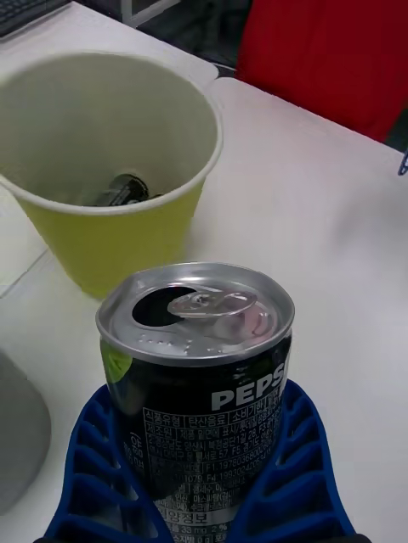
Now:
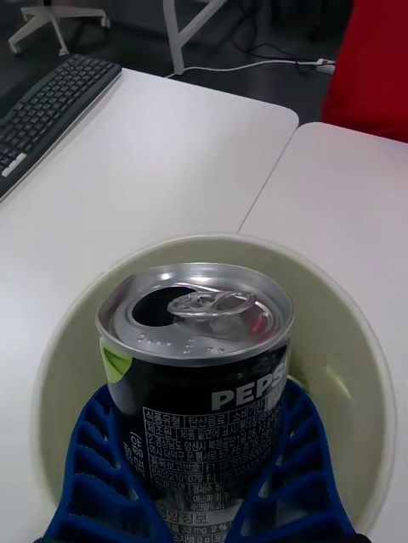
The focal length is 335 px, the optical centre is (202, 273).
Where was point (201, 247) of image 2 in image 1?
[116, 65]
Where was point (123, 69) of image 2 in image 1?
[72, 2]
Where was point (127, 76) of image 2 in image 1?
[75, 9]
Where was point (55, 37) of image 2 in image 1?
out of view
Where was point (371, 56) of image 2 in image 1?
[272, 24]
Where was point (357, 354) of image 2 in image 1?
[210, 134]
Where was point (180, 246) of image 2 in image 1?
[101, 60]
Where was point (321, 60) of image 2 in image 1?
hidden
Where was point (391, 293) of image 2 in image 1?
[265, 194]
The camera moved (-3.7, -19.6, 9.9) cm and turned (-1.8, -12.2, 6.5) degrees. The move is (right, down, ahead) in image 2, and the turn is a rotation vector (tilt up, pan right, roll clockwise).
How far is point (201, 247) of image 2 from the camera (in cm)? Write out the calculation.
Same point in image 1: (116, 65)
Lens distortion: small
Corrected for the turn = (116, 65) rotated by (1.8, 12.2, -6.5) degrees = (165, 65)
Parallax in y = 65 - 247 = -182 px
Pixels from centre = 65 - 273 = -208 px
Depth = (focal length × move down - pixels from centre × move ahead) / parallax = (335 × (-19.6) - (-208) × 9.9) / (-182) = (-6566 - (-2059.2)) / (-182) = -4506.8 / (-182) = 24.8 cm
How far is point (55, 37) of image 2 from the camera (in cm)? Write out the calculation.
Same point in image 1: out of view, so can't triangulate
Depth by eye ≈ 229.8 cm
